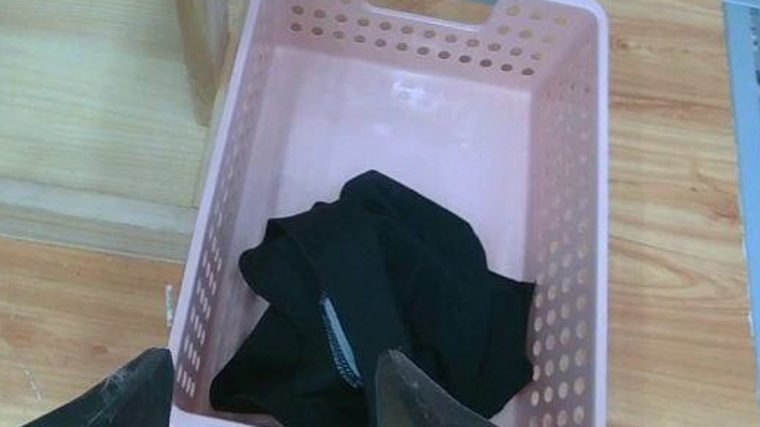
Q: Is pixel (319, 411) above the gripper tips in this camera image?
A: No.
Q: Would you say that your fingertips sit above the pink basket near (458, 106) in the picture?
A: No.
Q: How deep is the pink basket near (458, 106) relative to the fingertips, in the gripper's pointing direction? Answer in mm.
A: 302 mm.
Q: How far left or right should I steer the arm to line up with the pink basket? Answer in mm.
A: Right 117 mm.
